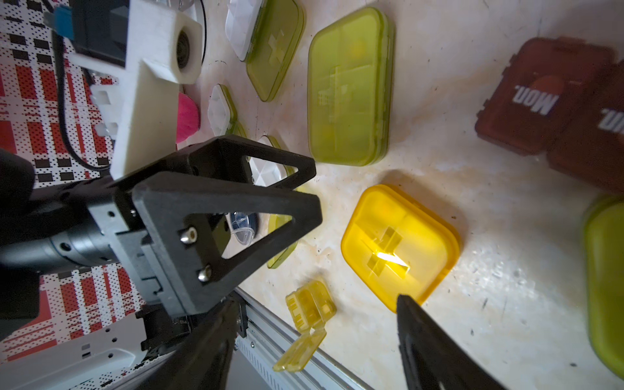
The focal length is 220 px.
The green lid at <349, 65> is located 14.9 cm from the end effector's fingertips.
